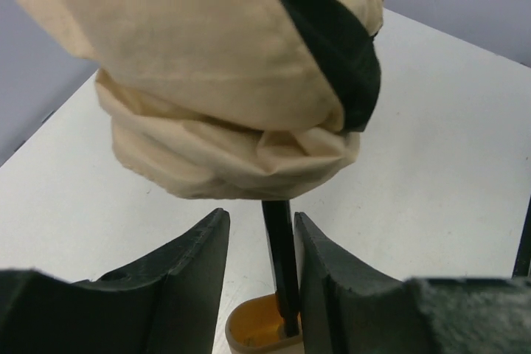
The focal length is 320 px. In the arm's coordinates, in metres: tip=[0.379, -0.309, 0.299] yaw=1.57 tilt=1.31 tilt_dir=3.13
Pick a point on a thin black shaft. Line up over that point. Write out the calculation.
Thin black shaft: at (288, 302)
Spot straight below the gripper: (259, 217)
Gap right in the image ≈ 0.014 m
Gap up in the image ≈ -0.037 m
Image right, in the arm's axes = (cos(yaw), sin(yaw)) = (cos(1.57), sin(1.57)) = (0.001, 1.000)
Image up, in the arm's axes = (-sin(yaw), cos(yaw)) = (-1.000, 0.001)
Move = gap right × image right + gap up × image up = 0.014 × (0.001, 1.000) + (-0.037) × (-1.000, 0.001) = (0.037, 0.014) m
Goal = tip + move = (0.379, -0.309) + (0.037, 0.014) = (0.416, -0.295) m
Length of the move = √(0.037² + 0.014²) = 0.040 m
Lined up to begin with (within 0.02 m)? 0.040 ≥ 0.02, so no
